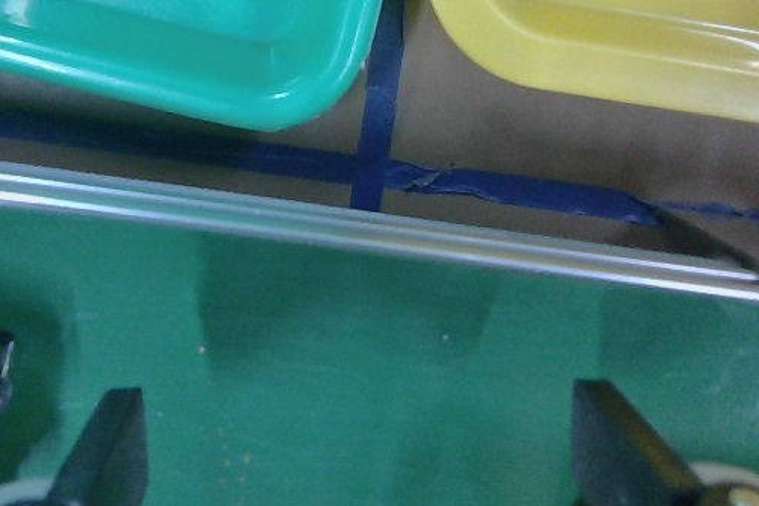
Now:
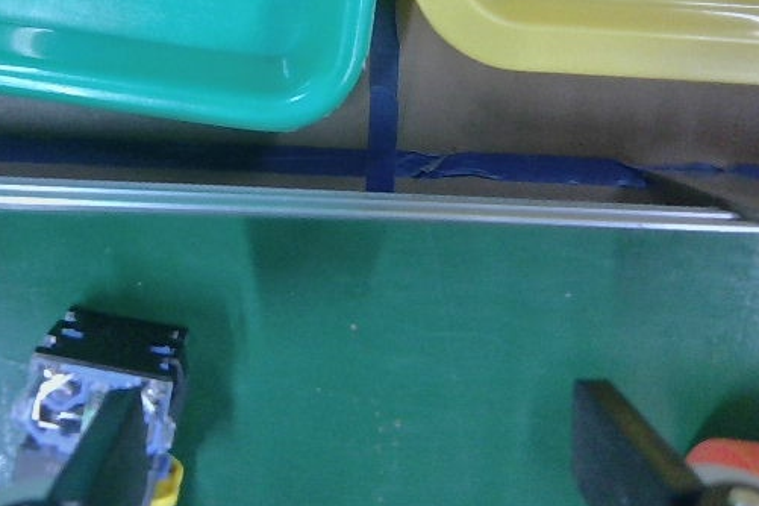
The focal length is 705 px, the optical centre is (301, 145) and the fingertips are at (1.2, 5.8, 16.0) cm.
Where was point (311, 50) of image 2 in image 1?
[304, 42]
